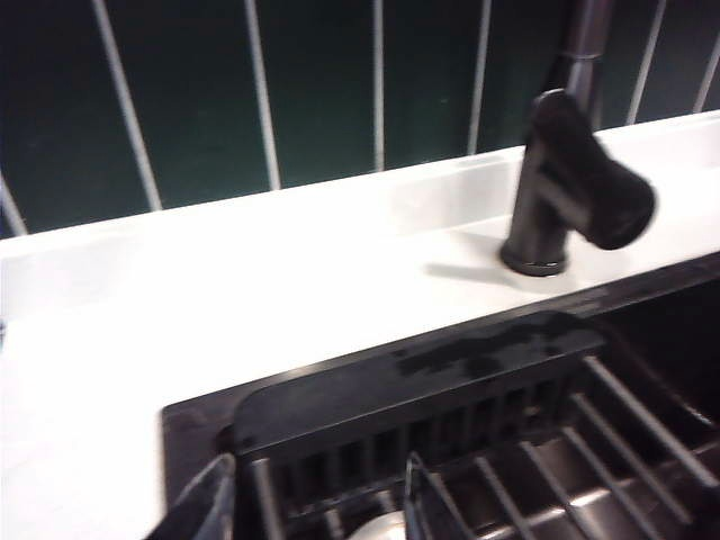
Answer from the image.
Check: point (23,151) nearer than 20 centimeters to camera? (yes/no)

No

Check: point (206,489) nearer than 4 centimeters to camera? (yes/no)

No

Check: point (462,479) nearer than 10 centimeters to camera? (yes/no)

No

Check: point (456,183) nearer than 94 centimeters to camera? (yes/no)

Yes

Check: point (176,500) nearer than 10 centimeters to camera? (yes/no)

No

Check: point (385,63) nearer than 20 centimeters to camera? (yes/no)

No

